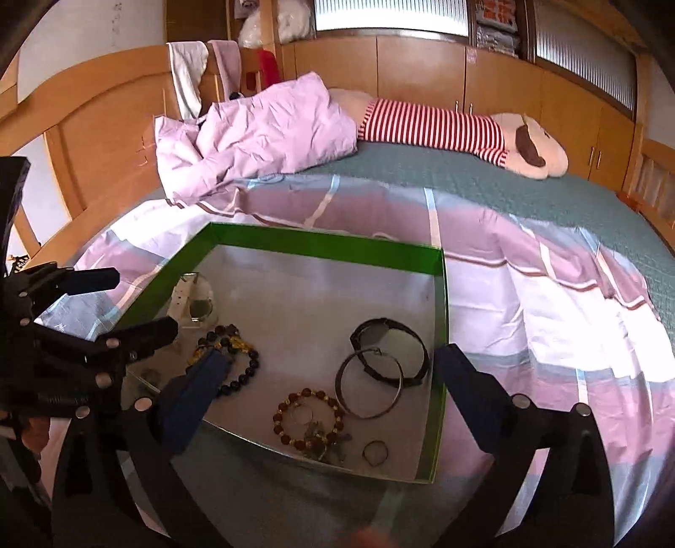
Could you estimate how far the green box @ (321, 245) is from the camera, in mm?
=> about 272 millimeters
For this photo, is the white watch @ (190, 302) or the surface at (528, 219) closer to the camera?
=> the white watch @ (190, 302)
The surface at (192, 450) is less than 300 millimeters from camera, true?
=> yes
